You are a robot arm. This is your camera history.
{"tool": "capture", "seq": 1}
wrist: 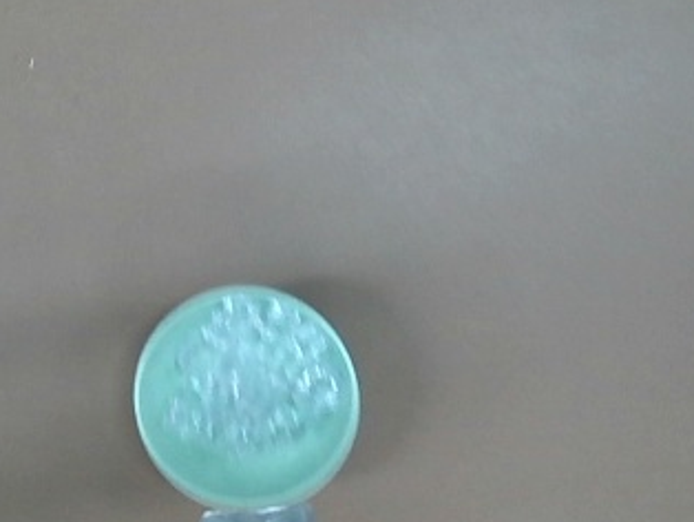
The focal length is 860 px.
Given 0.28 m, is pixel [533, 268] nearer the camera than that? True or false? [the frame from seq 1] False.
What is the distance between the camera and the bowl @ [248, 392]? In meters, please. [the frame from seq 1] I'd estimate 0.527 m.
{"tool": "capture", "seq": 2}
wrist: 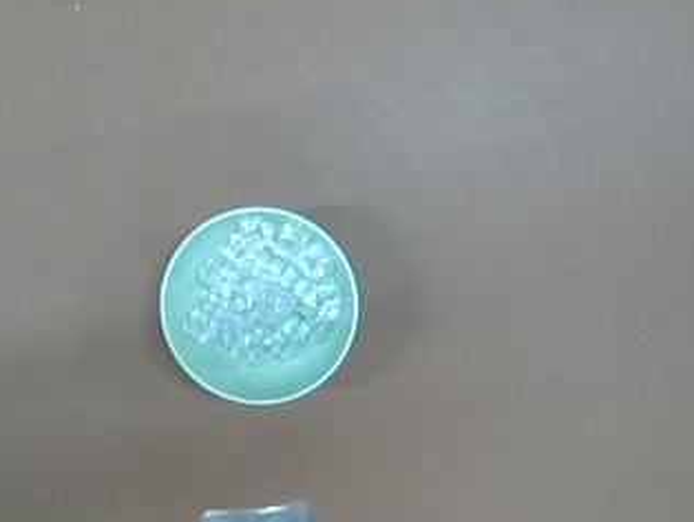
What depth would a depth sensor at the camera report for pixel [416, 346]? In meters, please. It's 0.625 m away.
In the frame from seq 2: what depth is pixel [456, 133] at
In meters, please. Around 0.615 m.
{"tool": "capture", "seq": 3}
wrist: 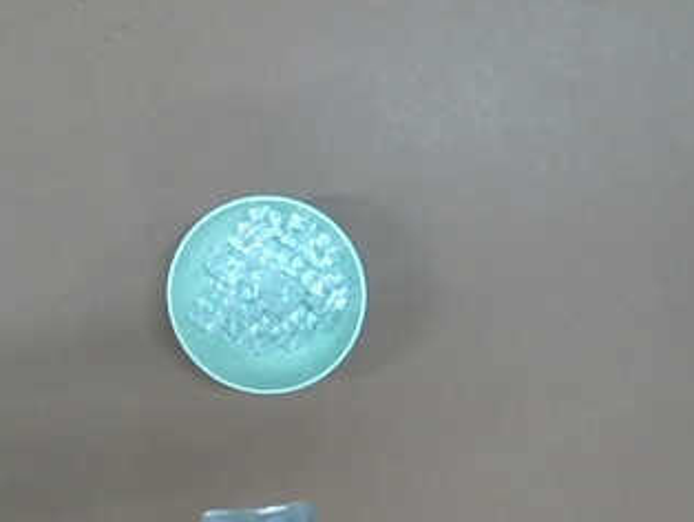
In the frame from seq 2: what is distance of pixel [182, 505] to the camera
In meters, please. Looks like 0.635 m.
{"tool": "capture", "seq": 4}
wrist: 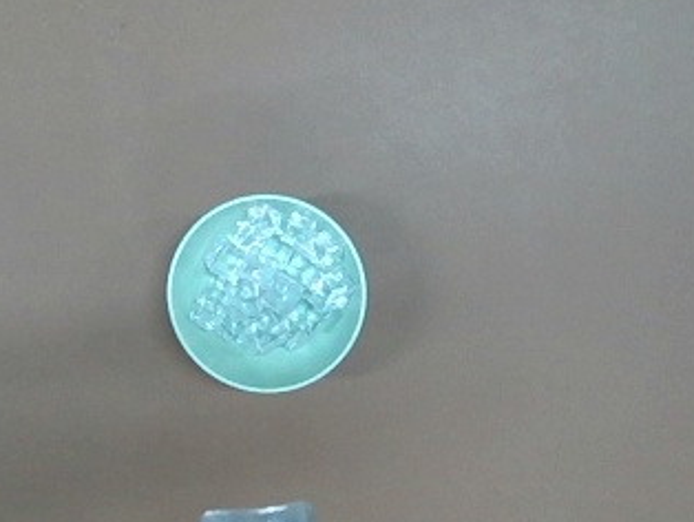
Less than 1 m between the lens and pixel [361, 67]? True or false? True.
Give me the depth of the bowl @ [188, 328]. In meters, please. Roughly 0.588 m from the viewpoint.
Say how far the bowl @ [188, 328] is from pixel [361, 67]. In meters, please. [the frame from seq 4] About 0.219 m, straight-line.
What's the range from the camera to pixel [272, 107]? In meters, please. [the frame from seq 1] Pixel [272, 107] sits about 0.541 m away.
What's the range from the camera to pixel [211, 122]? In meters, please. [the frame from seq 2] Approximately 0.616 m.
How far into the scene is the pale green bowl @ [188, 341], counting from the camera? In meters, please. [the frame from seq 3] Close to 0.584 m.
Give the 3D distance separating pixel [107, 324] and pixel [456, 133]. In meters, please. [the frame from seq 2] My estimate is 0.289 m.
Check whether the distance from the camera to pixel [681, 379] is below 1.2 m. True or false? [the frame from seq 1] True.
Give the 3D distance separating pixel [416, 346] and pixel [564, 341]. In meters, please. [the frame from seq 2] The distance is about 0.107 m.
